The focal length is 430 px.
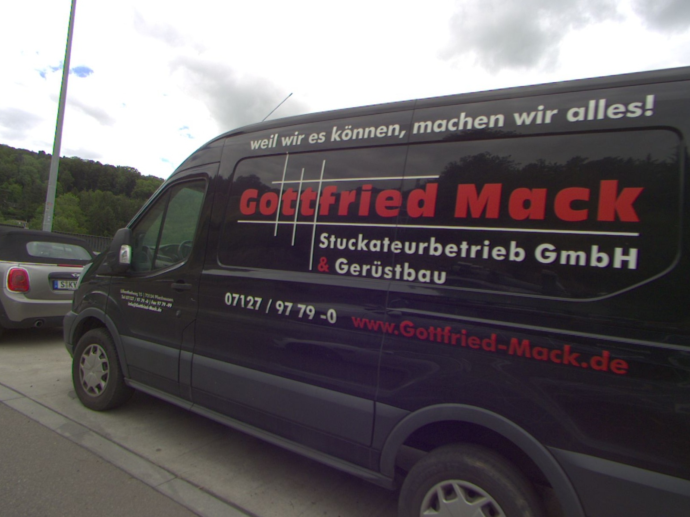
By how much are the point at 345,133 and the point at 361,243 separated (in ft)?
2.16

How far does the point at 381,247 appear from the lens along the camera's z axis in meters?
2.33

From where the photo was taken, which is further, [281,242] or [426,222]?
[281,242]

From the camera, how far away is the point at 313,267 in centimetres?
252

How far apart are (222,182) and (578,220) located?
225 cm

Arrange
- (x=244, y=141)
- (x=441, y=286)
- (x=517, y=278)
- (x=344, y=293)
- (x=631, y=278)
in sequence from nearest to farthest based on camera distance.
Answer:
(x=631, y=278), (x=517, y=278), (x=441, y=286), (x=344, y=293), (x=244, y=141)

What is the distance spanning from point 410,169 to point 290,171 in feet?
2.82

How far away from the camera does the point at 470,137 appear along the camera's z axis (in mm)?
2136

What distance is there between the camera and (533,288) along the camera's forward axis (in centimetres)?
193

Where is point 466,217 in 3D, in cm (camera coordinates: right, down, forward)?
(59, -19, 208)

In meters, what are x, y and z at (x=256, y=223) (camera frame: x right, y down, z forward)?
(-0.60, -0.23, 2.88)

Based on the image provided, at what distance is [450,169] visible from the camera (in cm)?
212

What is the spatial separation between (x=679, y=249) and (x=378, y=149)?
148 centimetres

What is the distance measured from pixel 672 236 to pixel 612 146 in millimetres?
432

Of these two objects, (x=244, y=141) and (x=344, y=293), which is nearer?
(x=344, y=293)

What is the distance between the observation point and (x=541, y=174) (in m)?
1.93

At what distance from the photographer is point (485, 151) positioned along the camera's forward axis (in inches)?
83.9

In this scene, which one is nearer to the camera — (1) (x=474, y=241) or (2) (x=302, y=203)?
(1) (x=474, y=241)

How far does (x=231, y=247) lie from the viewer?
292 centimetres

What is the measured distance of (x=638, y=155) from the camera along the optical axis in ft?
5.75

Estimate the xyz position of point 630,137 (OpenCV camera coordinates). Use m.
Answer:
(1.19, -0.49, 1.78)

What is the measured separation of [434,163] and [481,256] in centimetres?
51

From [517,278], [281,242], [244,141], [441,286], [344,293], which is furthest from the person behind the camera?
[244,141]
